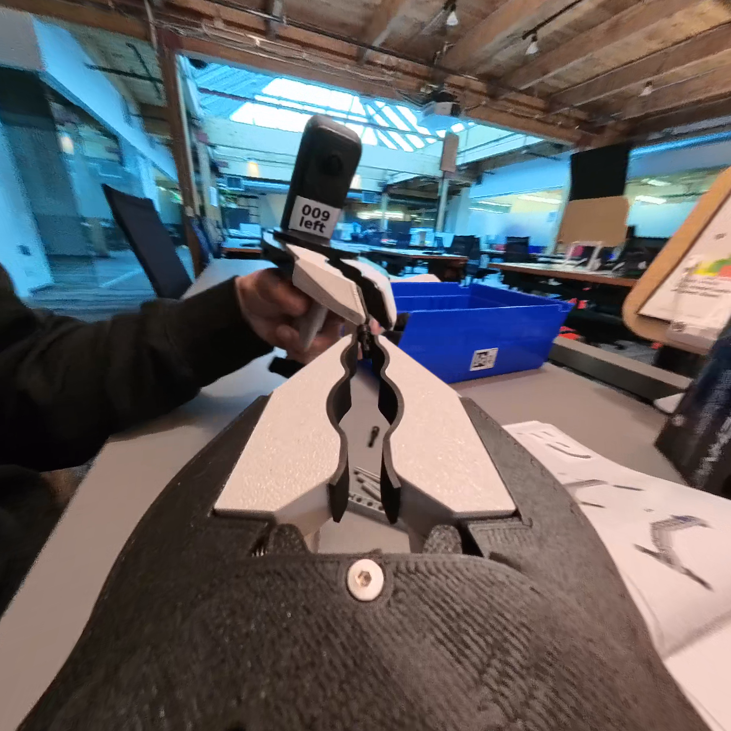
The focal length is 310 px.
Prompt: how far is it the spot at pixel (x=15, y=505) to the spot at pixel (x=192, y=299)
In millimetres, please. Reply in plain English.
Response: Measured in 3D, the distance from the spot at pixel (x=15, y=505) to the spot at pixel (x=192, y=299) is 187 mm.

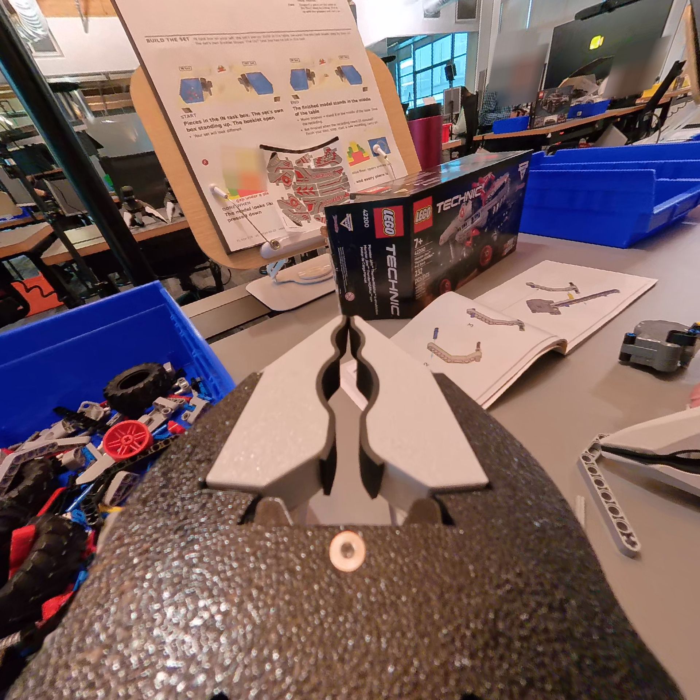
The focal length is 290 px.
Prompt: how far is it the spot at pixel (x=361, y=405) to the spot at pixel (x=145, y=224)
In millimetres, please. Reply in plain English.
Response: Measured in 3D, the distance from the spot at pixel (x=361, y=405) to the spot at pixel (x=145, y=224) is 1648 mm.

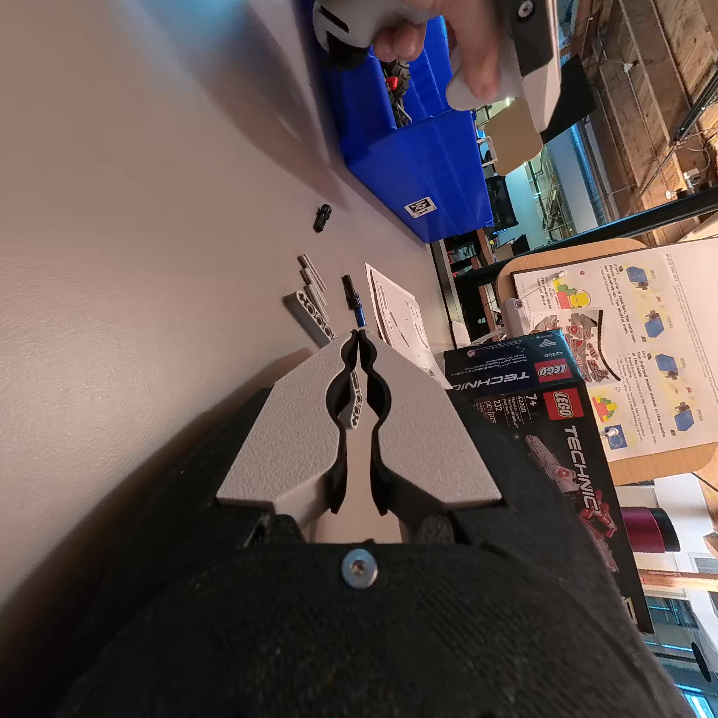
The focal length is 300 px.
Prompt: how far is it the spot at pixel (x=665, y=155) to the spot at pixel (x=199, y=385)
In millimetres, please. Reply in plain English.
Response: Measured in 3D, the distance from the spot at pixel (x=665, y=155) to the spot at pixel (x=199, y=385) is 6372 mm.

